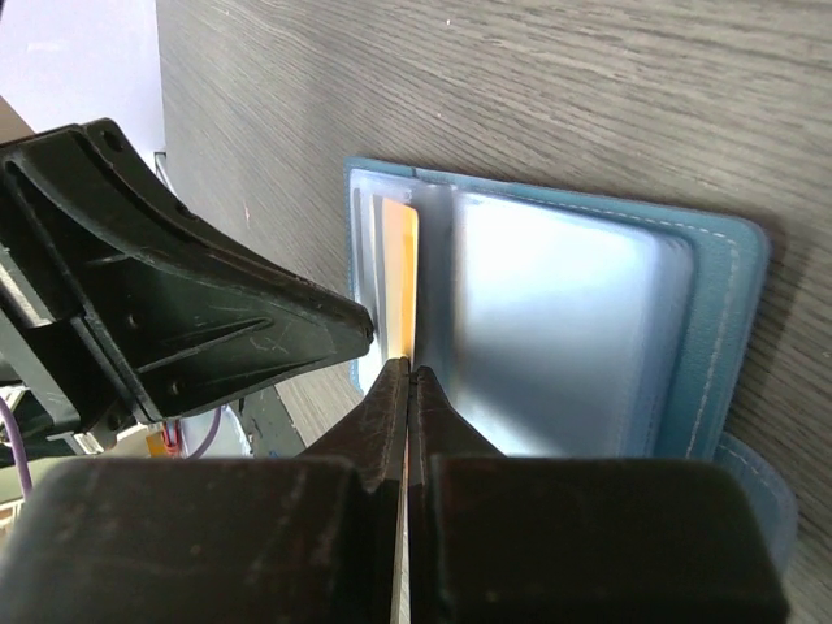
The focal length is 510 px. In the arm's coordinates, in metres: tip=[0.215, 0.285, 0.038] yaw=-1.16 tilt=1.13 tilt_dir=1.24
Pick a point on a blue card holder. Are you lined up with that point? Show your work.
Blue card holder: pixel (729, 246)
Where the gripper would land if lowered vertically: (467, 360)
Error right in the picture ≈ 0.074 m
Error up in the picture ≈ 0.042 m
Picture right, in the arm's axes = (cos(yaw), sin(yaw)) = (cos(-1.16), sin(-1.16)) = (0.399, -0.917)
Picture up, in the arm's axes = (-sin(yaw), cos(yaw)) = (0.917, 0.399)
Move = error right * picture right + error up * picture up = 0.074 * (0.399, -0.917) + 0.042 * (0.917, 0.399) = (0.068, -0.051) m
Target = tip + move = (0.215, 0.285) + (0.068, -0.051) = (0.283, 0.234) m
Length of the move = sqrt(0.068^2 + (-0.051)^2) = 0.085 m
Lined up (within 0.02 m)? 0.085 >= 0.02, so no
